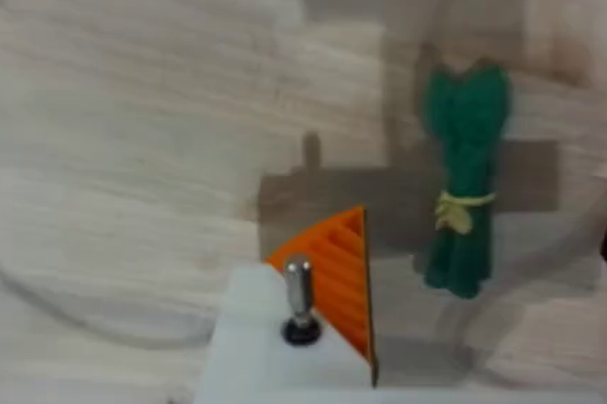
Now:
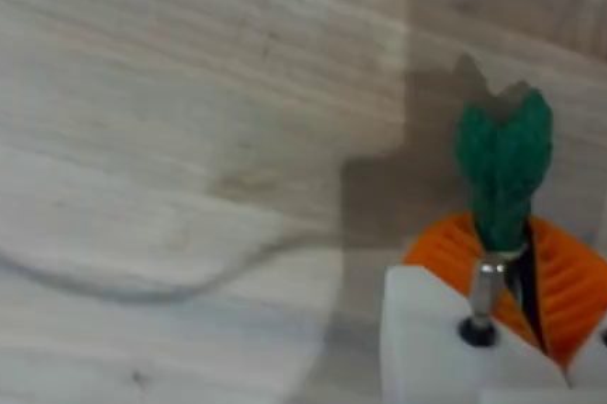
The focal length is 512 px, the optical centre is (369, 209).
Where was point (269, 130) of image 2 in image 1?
[282, 157]
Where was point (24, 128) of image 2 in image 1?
[85, 170]
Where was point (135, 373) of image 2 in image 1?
[169, 400]
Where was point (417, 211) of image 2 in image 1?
[412, 221]
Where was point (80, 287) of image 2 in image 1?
[124, 312]
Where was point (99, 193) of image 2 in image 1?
[143, 222]
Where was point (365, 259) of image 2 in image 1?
[371, 269]
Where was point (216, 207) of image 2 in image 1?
[240, 228]
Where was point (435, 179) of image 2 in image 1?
[424, 190]
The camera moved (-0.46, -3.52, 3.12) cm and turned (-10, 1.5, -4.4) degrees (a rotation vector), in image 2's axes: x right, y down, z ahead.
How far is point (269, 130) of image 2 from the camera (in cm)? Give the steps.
Match in image 1: (282, 157)
Lens distortion: small
With the camera's turn undone = (282, 157) rotated by (10, -1.5, 4.4) degrees = (273, 56)
Shift in y = 56 - 130 = -74 px
Pixels from centre = 56 - 209 = -153 px
Depth = (focal length * move down - pixels from centre * move ahead) / shift = (512 * (-3.52) - (-153) * 3.12) / (-74) = (-1802.24 - (-477.36)) / (-74) = -1324.88 / (-74) = 17.9 cm
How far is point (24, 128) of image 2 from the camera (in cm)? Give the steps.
Match in image 1: (85, 170)
Lens distortion: small
With the camera's turn undone = (85, 170) rotated by (10, -1.5, 4.4) degrees = (65, 53)
Shift in y = 53 - 128 = -75 px
Pixels from centre = 53 - 209 = -156 px
Depth = (focal length * move down - pixels from centre * move ahead) / shift = (512 * (-3.52) - (-156) * 3.12) / (-75) = (-1802.24 - (-486.72)) / (-75) = -1315.52 / (-75) = 17.5 cm
